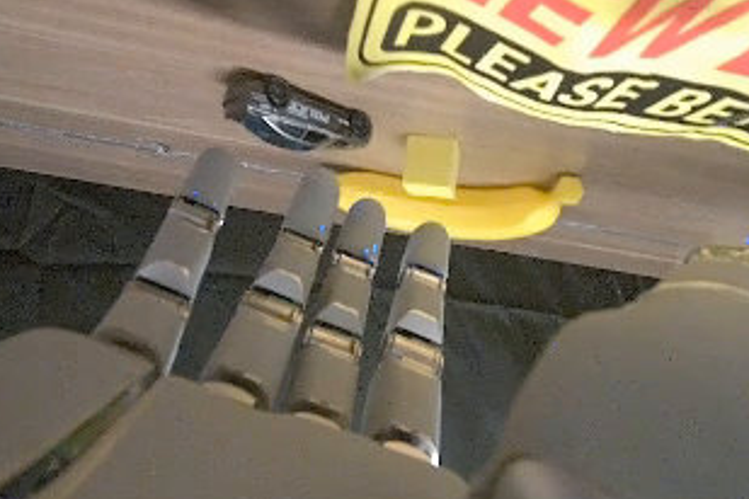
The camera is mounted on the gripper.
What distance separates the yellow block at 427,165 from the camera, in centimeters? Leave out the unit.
29.1

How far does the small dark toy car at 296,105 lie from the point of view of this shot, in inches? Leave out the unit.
9.6

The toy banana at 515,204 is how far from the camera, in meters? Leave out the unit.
0.358

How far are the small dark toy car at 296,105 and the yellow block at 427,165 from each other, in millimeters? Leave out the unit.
82

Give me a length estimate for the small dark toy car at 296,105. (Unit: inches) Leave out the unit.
2.7

